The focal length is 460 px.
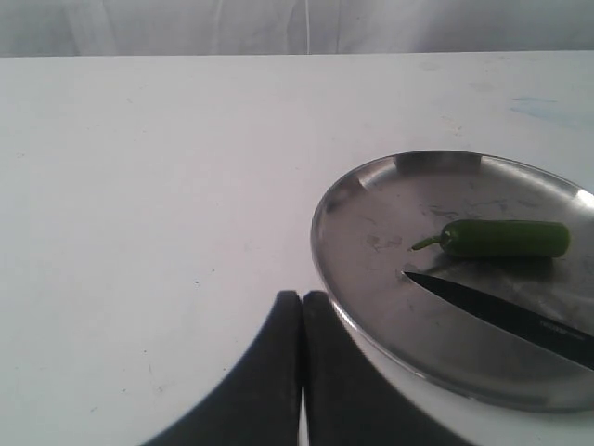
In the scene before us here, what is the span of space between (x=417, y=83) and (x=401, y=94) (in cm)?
5.1

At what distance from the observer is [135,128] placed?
51.1 centimetres

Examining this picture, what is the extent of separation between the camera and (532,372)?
0.268m

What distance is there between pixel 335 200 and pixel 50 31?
0.575 m

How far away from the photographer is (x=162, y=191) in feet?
1.347

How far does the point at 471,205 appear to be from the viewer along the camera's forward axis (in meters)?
0.395

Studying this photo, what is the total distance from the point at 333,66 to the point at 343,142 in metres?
0.246

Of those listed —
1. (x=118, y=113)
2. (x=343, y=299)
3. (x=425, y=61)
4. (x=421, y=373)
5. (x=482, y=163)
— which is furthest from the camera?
(x=425, y=61)

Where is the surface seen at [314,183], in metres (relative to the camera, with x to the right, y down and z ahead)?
(0.017, -0.018, 0.427)

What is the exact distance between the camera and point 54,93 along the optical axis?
58.5 cm

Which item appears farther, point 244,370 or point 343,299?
point 343,299

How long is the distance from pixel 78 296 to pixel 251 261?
11.8 cm

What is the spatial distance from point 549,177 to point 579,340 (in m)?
0.174

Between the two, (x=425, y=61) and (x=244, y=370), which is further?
(x=425, y=61)

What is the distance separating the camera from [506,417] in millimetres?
246

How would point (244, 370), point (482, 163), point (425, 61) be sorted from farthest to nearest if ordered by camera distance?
point (425, 61)
point (482, 163)
point (244, 370)

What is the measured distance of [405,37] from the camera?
0.744 meters

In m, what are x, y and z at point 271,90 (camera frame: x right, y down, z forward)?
(-0.032, -0.149, 0.611)

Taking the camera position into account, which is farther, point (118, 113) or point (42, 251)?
point (118, 113)

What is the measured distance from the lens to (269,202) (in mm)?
402

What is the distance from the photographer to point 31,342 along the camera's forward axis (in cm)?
27.7

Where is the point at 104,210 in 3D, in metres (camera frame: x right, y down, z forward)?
(-0.161, 0.007, 0.387)

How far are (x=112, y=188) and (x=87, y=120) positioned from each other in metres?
0.155
